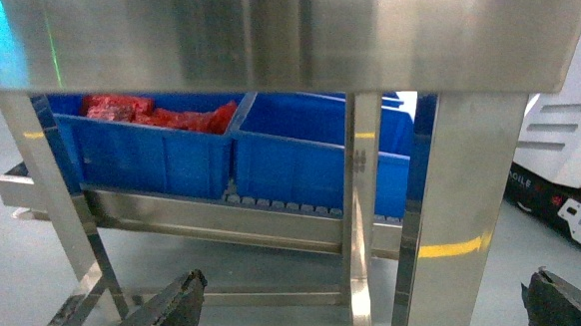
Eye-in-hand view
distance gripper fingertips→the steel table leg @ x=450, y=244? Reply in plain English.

Something like 4.1 inches.

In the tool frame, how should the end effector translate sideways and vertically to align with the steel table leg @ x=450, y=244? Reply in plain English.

The gripper should go 2.0 inches to the right and 1.9 inches down.

